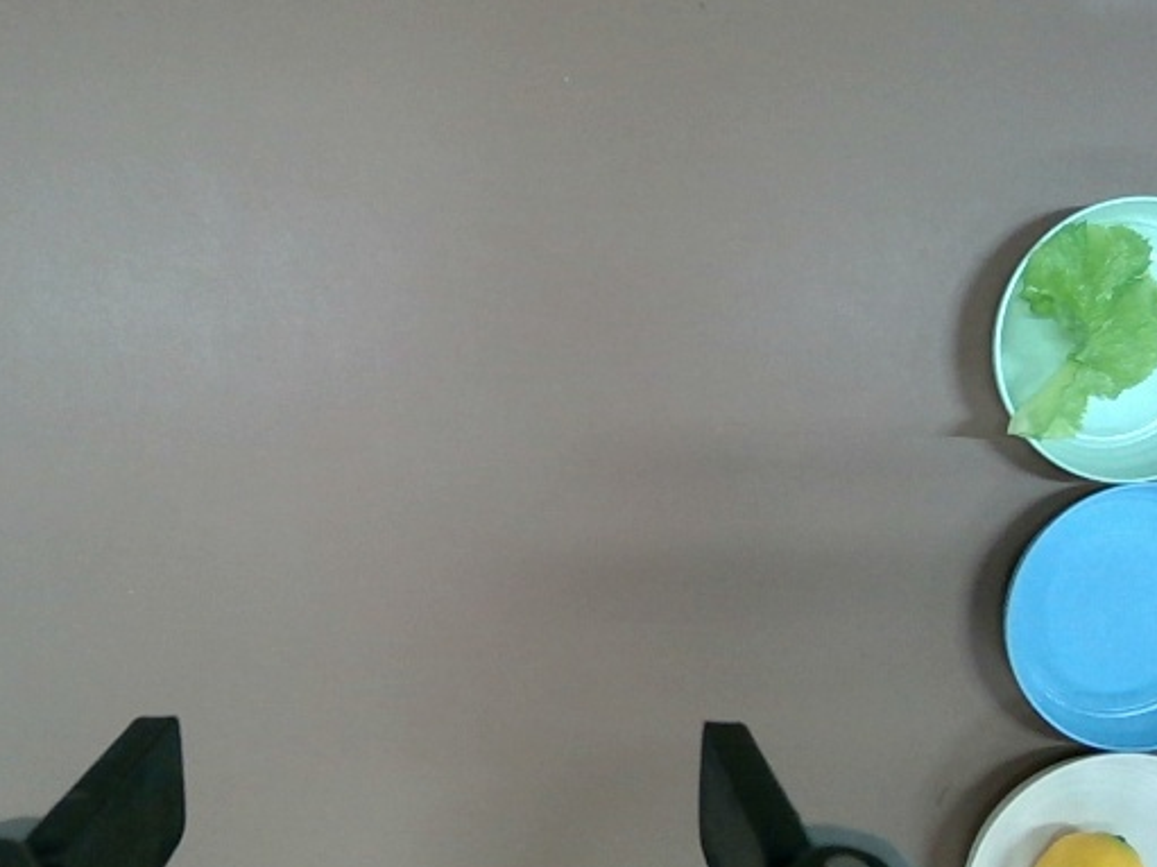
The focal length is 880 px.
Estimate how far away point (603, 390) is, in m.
0.623
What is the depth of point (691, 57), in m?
0.605
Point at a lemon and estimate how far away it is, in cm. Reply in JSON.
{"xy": [1090, 861], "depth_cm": 62.4}
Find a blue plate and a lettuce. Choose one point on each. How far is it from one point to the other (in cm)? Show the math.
Blue plate: at (1110, 594), depth ≈ 63.9 cm
Lettuce: at (1085, 281), depth ≈ 60.4 cm
Offset across the image ≈ 22.7 cm
Depth offset = 63.9 - 60.4 = 3.5 cm
Total distance = √(offset across the image² + depth offset²) = √(22.7² + 3.5²) = 23.0 cm
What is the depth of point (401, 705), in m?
0.639
